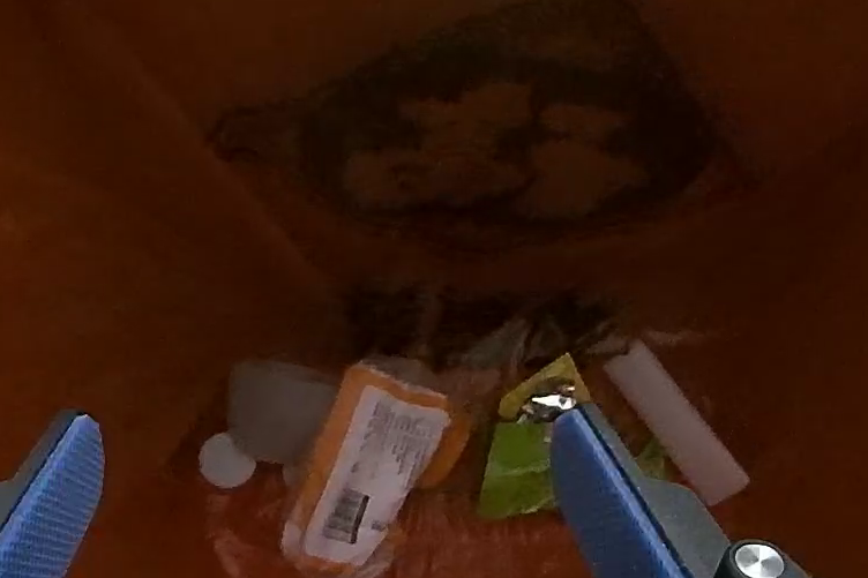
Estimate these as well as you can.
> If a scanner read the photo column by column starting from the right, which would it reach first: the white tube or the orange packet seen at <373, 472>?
the white tube
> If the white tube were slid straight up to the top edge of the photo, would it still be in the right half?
yes
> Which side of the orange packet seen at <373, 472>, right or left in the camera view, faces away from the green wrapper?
left
